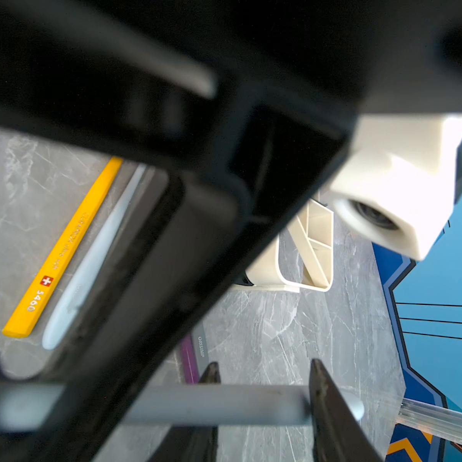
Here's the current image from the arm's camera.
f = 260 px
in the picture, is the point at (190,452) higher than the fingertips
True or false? False
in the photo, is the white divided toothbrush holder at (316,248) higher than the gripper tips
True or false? True
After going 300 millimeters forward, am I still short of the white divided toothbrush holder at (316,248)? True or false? False
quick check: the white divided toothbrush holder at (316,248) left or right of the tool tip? Right
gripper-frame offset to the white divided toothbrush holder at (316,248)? Right: 45 millimeters, down: 34 millimeters and forward: 139 millimeters
